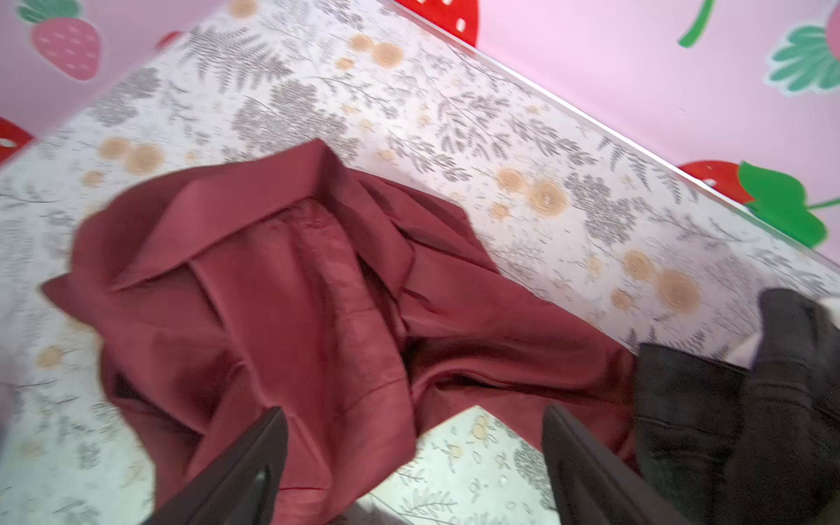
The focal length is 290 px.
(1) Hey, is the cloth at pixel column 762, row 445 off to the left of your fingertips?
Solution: No.
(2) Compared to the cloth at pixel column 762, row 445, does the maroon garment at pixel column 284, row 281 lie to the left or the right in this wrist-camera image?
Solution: left
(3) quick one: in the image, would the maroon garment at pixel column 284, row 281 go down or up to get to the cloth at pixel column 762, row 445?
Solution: down
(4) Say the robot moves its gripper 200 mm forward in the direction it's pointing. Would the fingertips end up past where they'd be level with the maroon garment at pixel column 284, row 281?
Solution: Yes.
